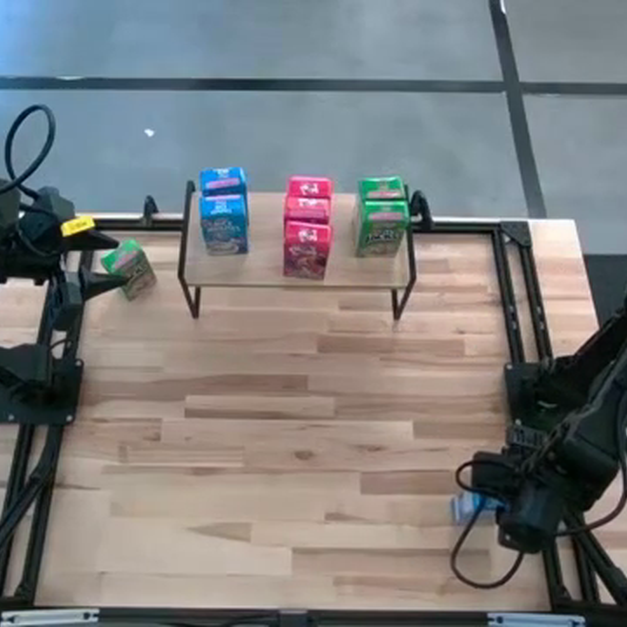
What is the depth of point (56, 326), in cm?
61.7
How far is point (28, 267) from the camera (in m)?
0.617
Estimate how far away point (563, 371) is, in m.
0.879
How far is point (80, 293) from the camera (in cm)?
61.0
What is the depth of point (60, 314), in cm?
60.3
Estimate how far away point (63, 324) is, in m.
0.618
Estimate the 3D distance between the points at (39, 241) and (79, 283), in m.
0.060
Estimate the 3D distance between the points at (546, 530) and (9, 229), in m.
0.702
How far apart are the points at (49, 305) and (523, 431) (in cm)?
68.6
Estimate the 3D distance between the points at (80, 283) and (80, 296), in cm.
2.0
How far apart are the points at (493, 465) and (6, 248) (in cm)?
68.7
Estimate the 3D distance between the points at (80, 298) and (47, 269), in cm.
6.3
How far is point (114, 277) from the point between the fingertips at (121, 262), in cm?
4.1
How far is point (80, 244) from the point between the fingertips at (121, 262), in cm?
5.4
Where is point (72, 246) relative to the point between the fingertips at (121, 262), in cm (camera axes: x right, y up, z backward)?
-5.9, 1.9, 1.0
